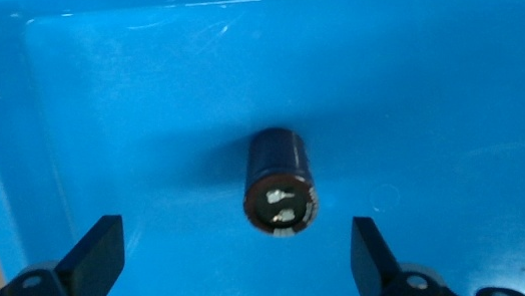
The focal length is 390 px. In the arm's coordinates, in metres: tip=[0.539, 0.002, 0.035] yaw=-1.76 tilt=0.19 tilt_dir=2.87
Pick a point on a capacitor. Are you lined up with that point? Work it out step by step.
Capacitor: at (282, 202)
Going straight down, the gripper lands at: (243, 187)
Gap right in the image ≈ 0.019 m
Gap up in the image ≈ 0.019 m, ignoring height (the point only appears below the landing spot because of the viewpoint)
Image right, in the arm's axes = (cos(yaw), sin(yaw)) = (cos(-1.76), sin(-1.76)) = (-0.188, -0.982)
Image up, in the arm's axes = (-sin(yaw), cos(yaw)) = (0.982, -0.188)
Move = gap right × image right + gap up × image up = 0.019 × (-0.188, -0.982) + 0.019 × (0.982, -0.188) = (0.015, -0.022) m
New position = tip + move = (0.539, 0.002) + (0.015, -0.022) = (0.554, -0.020) m
Distance to move = √(0.015² + (-0.022)²) = 0.027 m
Lined up (within 0.02 m)? 0.027 ≥ 0.02, so no
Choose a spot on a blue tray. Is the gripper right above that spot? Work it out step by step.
Blue tray: at (110, 82)
Going straight down, the gripper lands at: (243, 187)
Gap right in the image ≈ -0.062 m
Gap up in the image ≈ 0.058 m
Image right, in the arm's axes = (cos(yaw), sin(yaw)) = (cos(-1.76), sin(-1.76)) = (-0.188, -0.982)
Image up, in the arm's axes = (-sin(yaw), cos(yaw)) = (0.982, -0.188)
Move = gap right × image right + gap up × image up = -0.062 × (-0.188, -0.982) + 0.058 × (0.982, -0.188) = (0.069, 0.050) m
New position = tip + move = (0.539, 0.002) + (0.069, 0.050) = (0.608, 0.052) m
Distance to move = √(0.069² + 0.050²) = 0.085 m
Lined up (within 0.02 m)? 0.085 ≥ 0.02, so no
